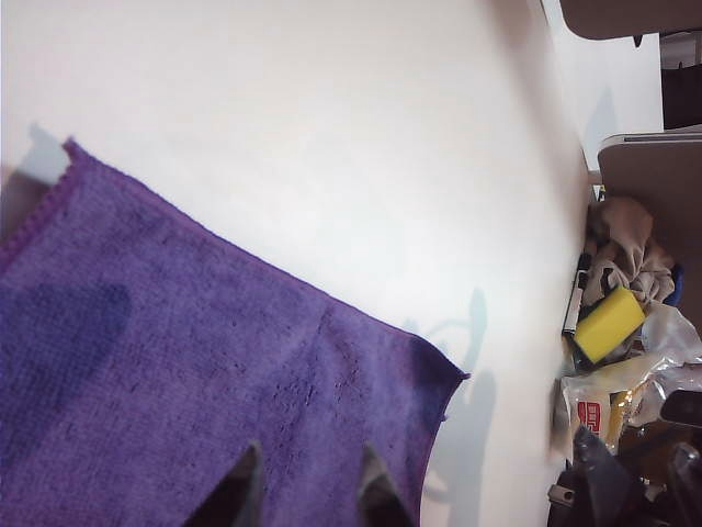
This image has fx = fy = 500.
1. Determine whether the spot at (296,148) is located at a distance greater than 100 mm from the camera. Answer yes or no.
Yes
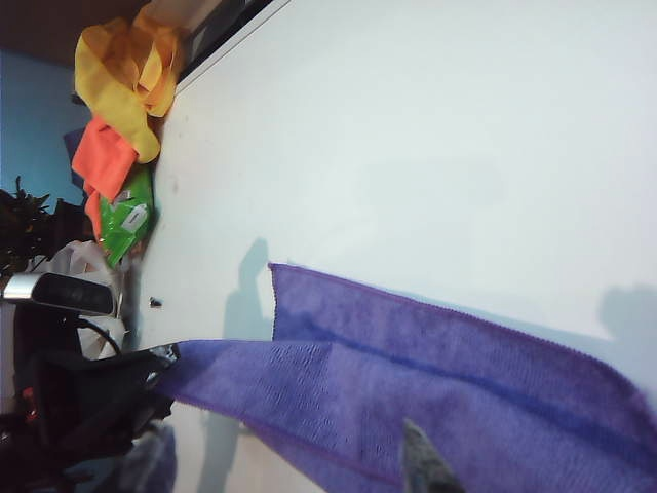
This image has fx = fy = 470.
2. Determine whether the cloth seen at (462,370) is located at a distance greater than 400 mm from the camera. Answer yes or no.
No
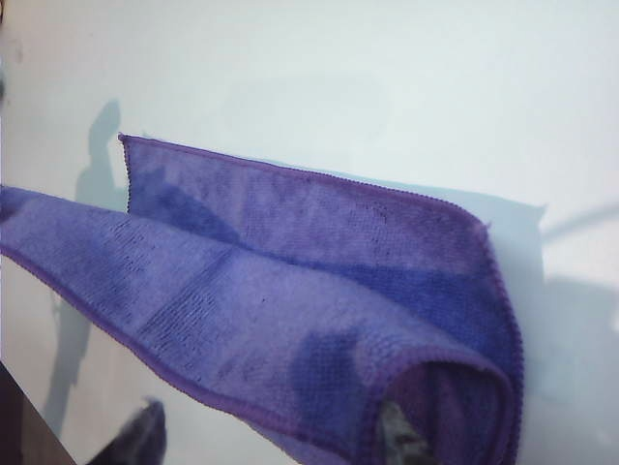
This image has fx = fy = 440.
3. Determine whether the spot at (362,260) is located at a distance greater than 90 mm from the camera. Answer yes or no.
Yes
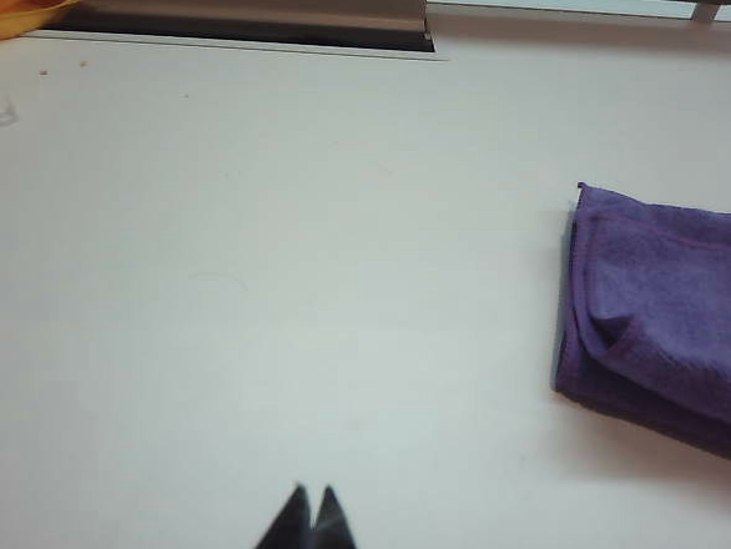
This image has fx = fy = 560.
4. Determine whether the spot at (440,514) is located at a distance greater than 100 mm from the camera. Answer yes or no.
Yes
